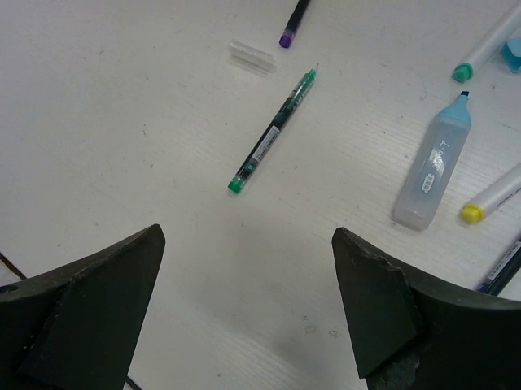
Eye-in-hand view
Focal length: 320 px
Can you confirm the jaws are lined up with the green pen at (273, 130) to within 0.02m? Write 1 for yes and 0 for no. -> 0
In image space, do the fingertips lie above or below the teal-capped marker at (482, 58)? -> below
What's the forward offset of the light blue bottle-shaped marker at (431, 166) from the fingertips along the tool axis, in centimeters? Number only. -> 6.6
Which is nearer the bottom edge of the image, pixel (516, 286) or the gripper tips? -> pixel (516, 286)
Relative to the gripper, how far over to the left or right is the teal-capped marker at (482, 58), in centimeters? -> right by 16.7
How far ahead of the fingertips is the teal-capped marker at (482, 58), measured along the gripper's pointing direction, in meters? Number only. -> 0.144
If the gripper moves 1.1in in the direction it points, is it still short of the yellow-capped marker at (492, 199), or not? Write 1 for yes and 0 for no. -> 1
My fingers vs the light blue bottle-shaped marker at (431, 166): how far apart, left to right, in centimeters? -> right by 11.7
